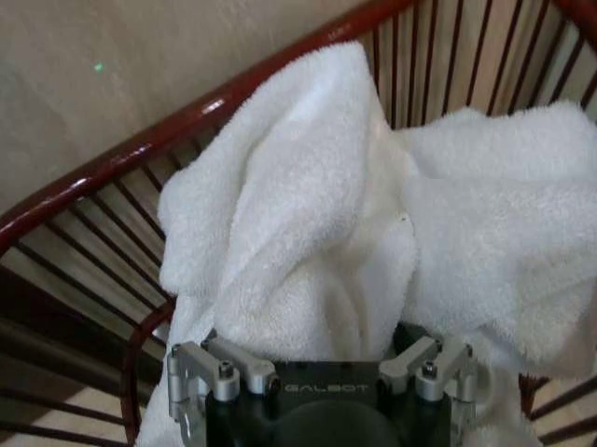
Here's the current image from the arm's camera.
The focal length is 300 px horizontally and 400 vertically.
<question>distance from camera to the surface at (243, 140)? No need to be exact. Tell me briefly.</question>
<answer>Estimated at 0.18 meters.</answer>
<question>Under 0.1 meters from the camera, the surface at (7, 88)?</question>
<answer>No.</answer>
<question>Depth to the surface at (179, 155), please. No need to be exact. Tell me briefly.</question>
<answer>Its depth is about 0.21 meters.</answer>
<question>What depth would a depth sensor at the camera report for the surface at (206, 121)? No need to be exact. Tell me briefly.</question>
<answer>Close to 0.21 meters.</answer>
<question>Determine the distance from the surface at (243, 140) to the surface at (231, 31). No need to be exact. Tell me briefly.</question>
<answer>Roughly 0.07 meters in a straight line.</answer>
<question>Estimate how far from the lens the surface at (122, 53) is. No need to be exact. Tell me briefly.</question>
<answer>Roughly 0.19 meters.</answer>
